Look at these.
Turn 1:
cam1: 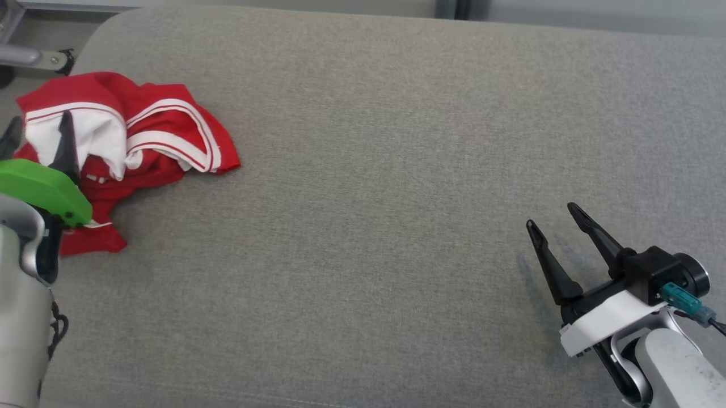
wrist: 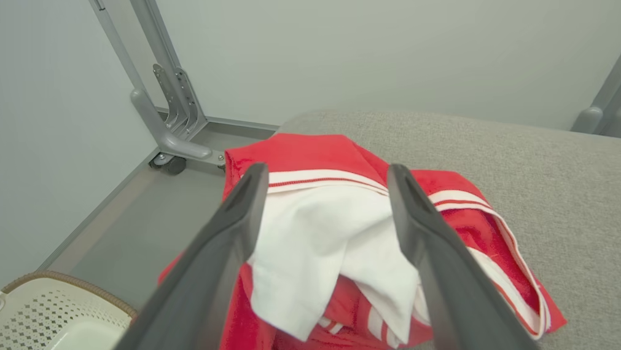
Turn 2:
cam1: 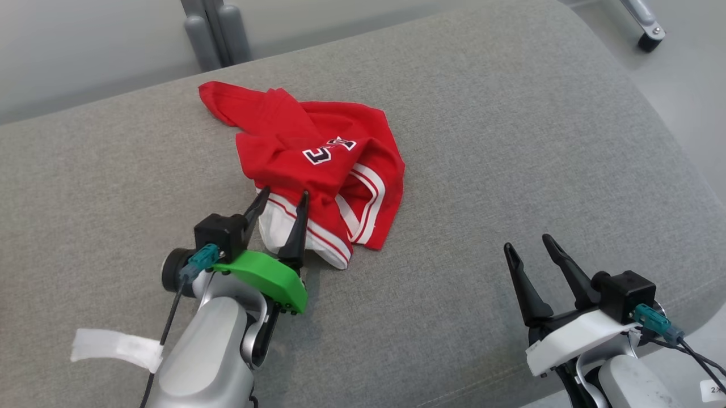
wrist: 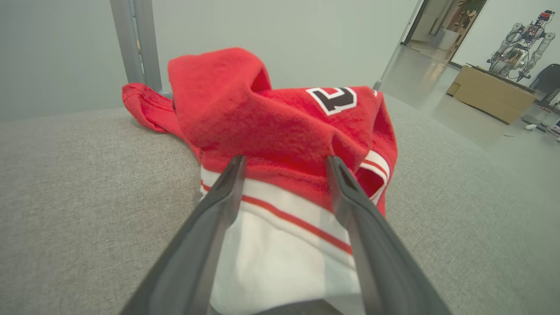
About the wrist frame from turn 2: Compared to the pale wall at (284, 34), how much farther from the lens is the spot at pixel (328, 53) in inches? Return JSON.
{"value_in": 5.6}

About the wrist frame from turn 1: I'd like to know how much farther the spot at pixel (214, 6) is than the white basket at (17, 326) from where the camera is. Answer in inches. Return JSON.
{"value_in": 5.9}

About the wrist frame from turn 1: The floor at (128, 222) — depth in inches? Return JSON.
{"value_in": 31.3}

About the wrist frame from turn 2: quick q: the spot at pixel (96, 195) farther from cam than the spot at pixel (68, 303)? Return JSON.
{"value": true}

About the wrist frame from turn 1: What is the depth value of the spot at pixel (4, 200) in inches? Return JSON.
{"value_in": 19.3}

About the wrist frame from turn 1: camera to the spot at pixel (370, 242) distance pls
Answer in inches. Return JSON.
{"value_in": 6.1}

